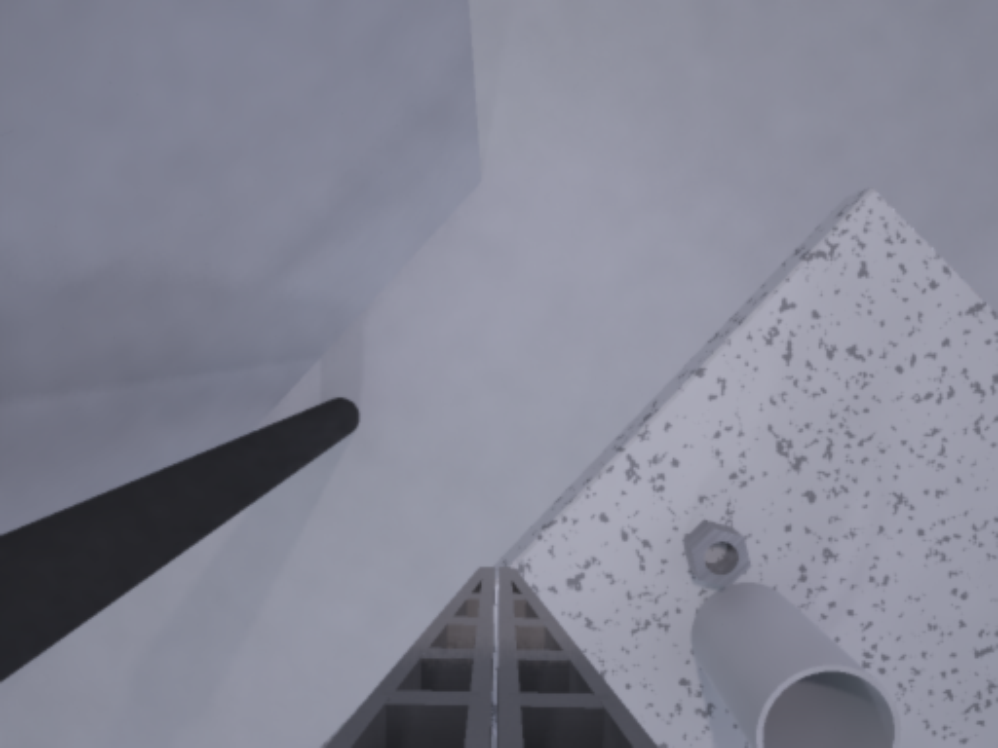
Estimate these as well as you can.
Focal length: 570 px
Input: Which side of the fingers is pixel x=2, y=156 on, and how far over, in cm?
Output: Looks like 25.5 cm left.
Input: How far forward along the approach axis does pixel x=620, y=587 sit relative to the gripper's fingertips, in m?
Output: Pixel x=620, y=587: 0.204 m.
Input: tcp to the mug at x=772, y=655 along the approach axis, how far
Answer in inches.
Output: 5.3 in forward.
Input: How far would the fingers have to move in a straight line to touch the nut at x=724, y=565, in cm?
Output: Looks like 25.1 cm.
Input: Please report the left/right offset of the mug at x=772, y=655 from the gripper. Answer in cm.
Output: Maybe 13.7 cm right.
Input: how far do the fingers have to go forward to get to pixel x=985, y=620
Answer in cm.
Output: Estimated 20.8 cm.
